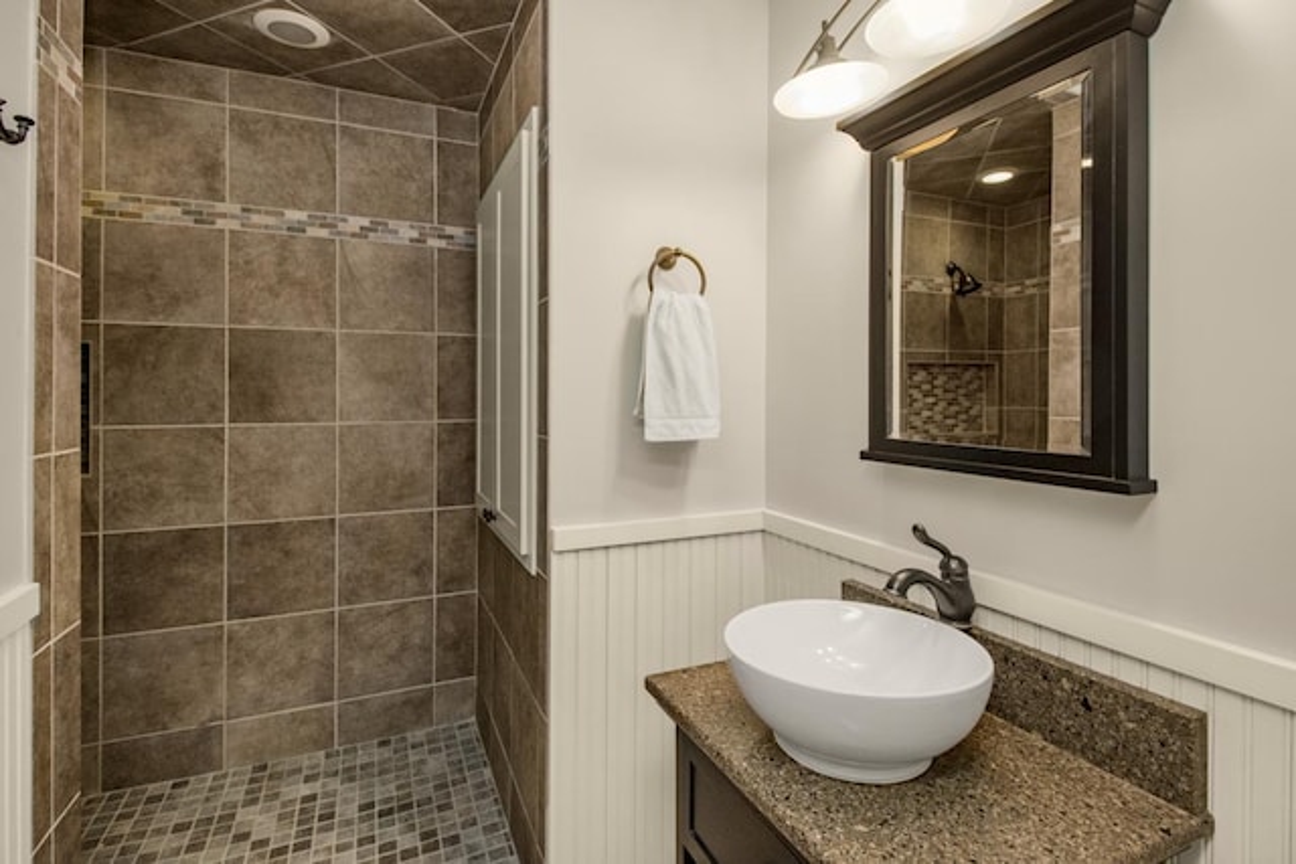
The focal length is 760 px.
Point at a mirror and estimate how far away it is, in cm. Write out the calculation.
Location: (993, 278)
Edge pixels: (977, 444), (1017, 100)
Apparent size = √((1017 - 977)² + (444 - 100)²) = 346 px
Physical size ≈ 60.0 cm
Depth = focal length × physical size / apparent size = 760 × 60.0 / 346 = 131.8 cm
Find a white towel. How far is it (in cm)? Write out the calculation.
Location: (679, 371)
Edge pixels: (675, 292), (681, 440)
Apparent size = √((681 - 675)² + (440 - 292)²) = 148 px
Physical size ≈ 32.7 cm
Depth = focal length × physical size / apparent size = 760 × 32.7 / 148 = 167.9 cm
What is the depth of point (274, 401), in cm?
230.0
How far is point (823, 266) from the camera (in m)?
1.678
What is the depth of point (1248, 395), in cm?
103.1
